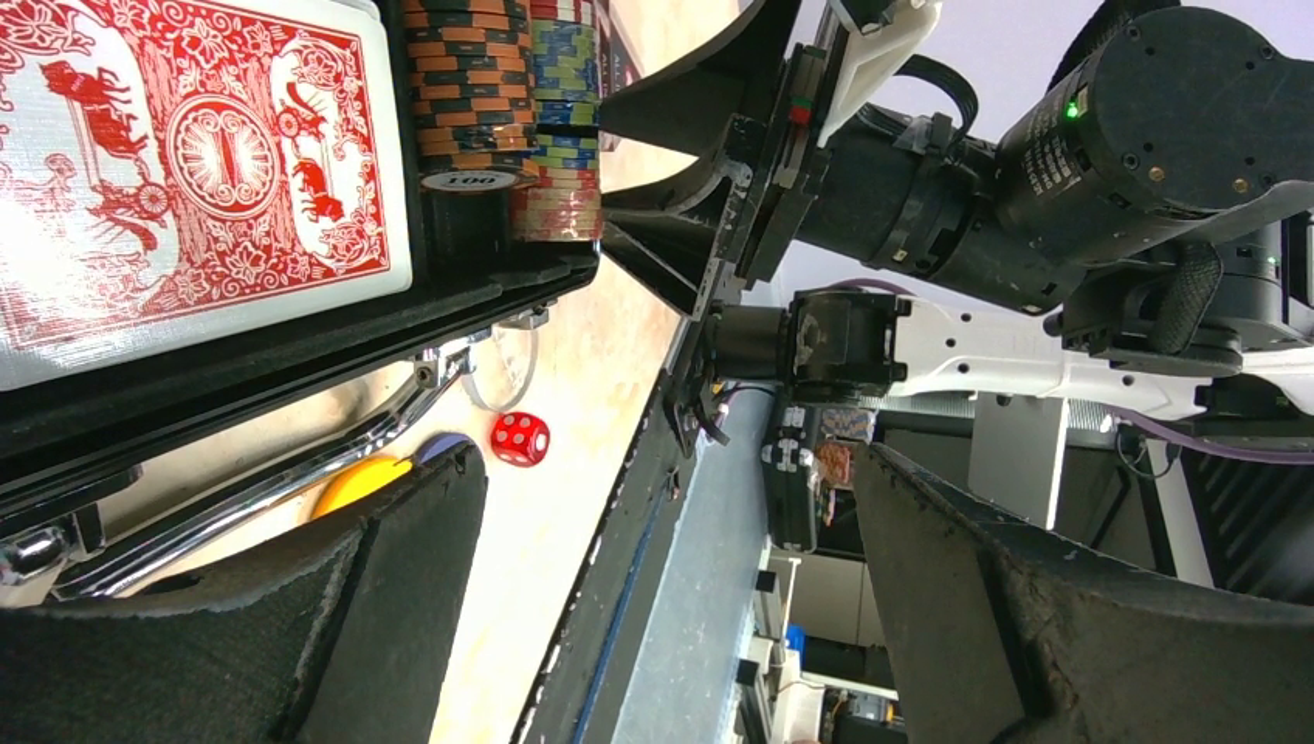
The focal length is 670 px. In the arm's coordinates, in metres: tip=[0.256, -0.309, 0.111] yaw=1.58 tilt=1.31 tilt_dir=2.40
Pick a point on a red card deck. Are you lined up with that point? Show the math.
Red card deck: at (188, 171)
Spot straight below the gripper: (325, 427)
Error right in the image: about -0.057 m
Error up in the image: about 0.056 m
Image right, in the arm's axes = (cos(yaw), sin(yaw)) = (cos(1.58), sin(1.58)) = (-0.009, 1.000)
Image up, in the arm's axes = (-sin(yaw), cos(yaw)) = (-1.000, -0.009)
Move = error right * image right + error up * image up = -0.057 * (-0.009, 1.000) + 0.056 * (-1.000, -0.009) = (-0.055, -0.058) m
Goal = tip + move = (0.256, -0.309) + (-0.055, -0.058) = (0.201, -0.367) m
Length of the move = sqrt((-0.055)^2 + (-0.058)^2) = 0.080 m
Lined up (within 0.02 m)? 0.080 >= 0.02, so no
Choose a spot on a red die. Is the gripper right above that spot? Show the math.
Red die: at (519, 437)
Spot straight below the gripper: (325, 427)
Error right in the image: about 0.091 m
Error up in the image: about -0.018 m
Image right, in the arm's axes = (cos(yaw), sin(yaw)) = (cos(1.58), sin(1.58)) = (-0.009, 1.000)
Image up, in the arm's axes = (-sin(yaw), cos(yaw)) = (-1.000, -0.009)
Move = error right * image right + error up * image up = 0.091 * (-0.009, 1.000) + (-0.018) * (-1.000, -0.009) = (0.017, 0.091) m
Goal = tip + move = (0.256, -0.309) + (0.017, 0.091) = (0.273, -0.218) m
Length of the move = sqrt(0.017^2 + 0.091^2) = 0.093 m
Lined up (within 0.02 m)? 0.093 >= 0.02, so no
